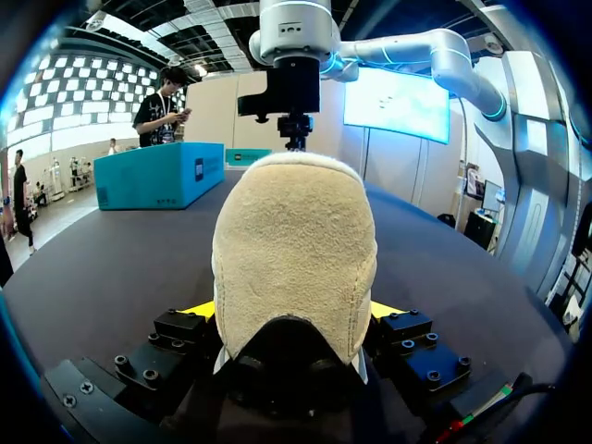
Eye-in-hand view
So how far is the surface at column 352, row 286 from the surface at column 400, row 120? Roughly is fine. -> ~1.9 m
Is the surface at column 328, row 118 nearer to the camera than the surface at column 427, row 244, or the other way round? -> The surface at column 427, row 244
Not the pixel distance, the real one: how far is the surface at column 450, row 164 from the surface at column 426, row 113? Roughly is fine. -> ~1.3 m
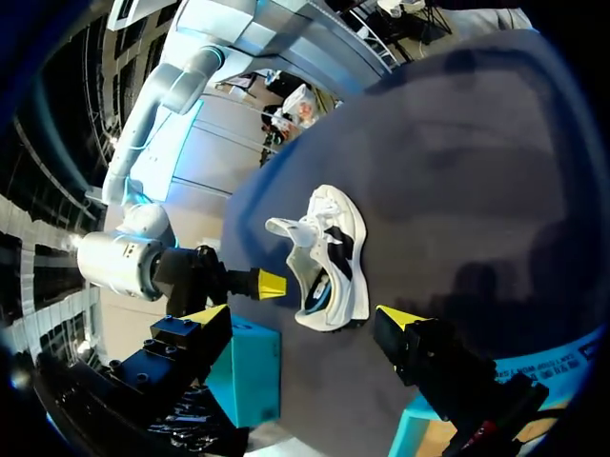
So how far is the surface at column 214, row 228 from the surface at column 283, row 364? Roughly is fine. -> ~2.1 m
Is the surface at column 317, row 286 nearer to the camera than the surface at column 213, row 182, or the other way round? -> The surface at column 317, row 286
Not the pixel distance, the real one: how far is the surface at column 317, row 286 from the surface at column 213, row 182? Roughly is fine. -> ~2.3 m
